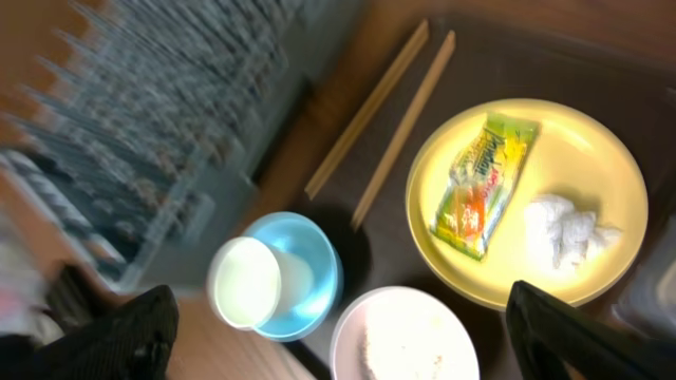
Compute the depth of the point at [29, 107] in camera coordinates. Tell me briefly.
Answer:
Roughly 688mm from the viewpoint.
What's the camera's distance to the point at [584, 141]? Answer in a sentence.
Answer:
I'd estimate 300mm.
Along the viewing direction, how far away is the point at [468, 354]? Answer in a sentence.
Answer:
It's roughly 267mm from the lens.
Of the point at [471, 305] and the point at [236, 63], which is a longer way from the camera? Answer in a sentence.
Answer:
The point at [236, 63] is the more distant one.
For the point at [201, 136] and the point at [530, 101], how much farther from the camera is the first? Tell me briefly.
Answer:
167mm.
